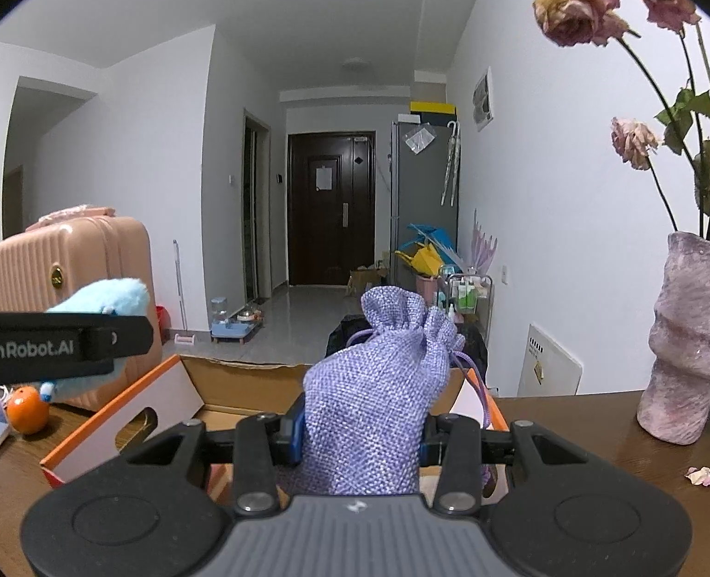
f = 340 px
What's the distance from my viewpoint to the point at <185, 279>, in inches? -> ~99.6 inches.
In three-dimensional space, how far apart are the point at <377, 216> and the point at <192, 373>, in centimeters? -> ~434.3 centimeters.
